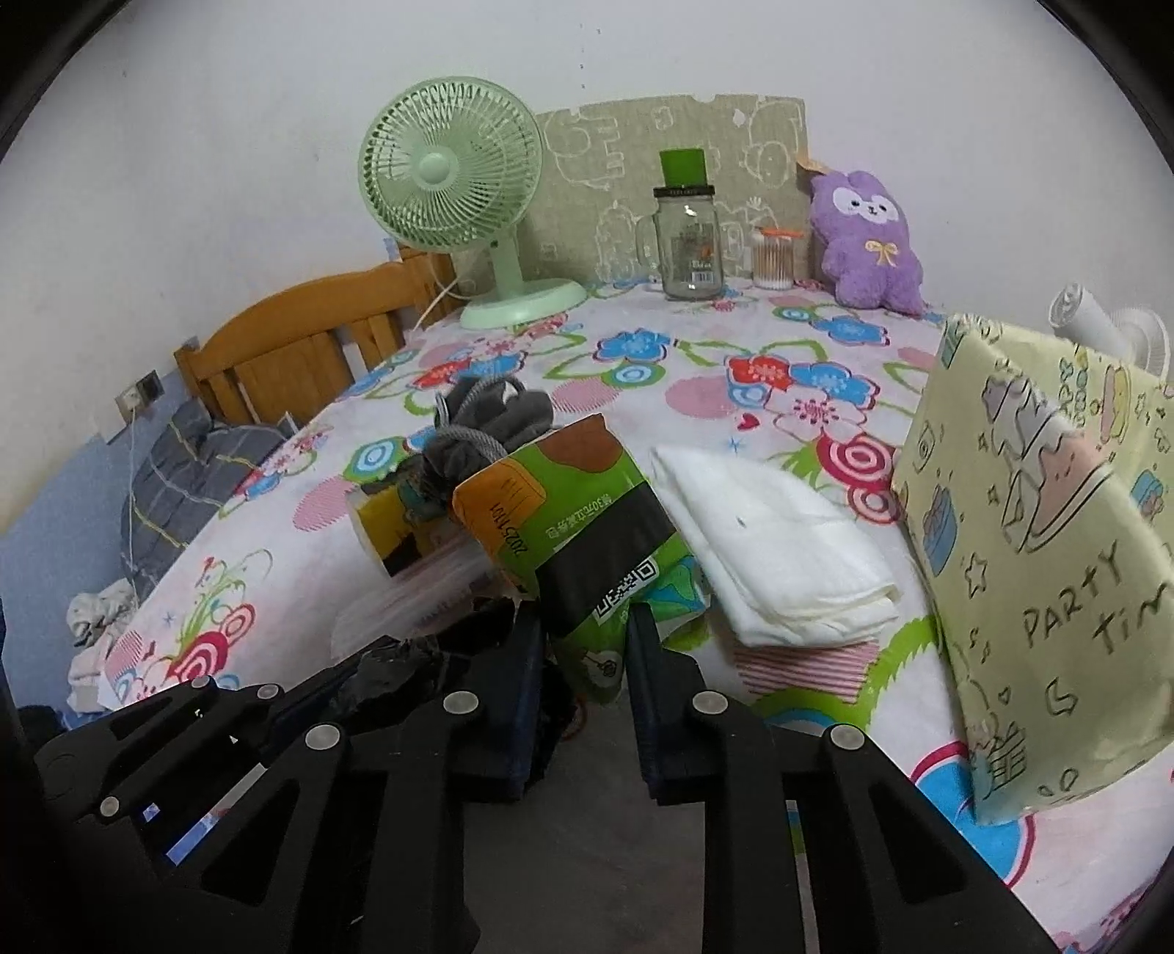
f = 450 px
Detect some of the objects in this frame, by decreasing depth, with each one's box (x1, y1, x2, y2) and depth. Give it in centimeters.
wooden chair: [175, 250, 453, 426], 80.4 cm
clear plastic container: [751, 227, 804, 290], 46.9 cm
glass mason jar: [635, 185, 724, 300], 42.8 cm
purple plush toy: [811, 171, 925, 315], 39.1 cm
green electric fan: [360, 77, 586, 329], 35.7 cm
white folded cloth: [652, 446, 900, 648], 13.1 cm

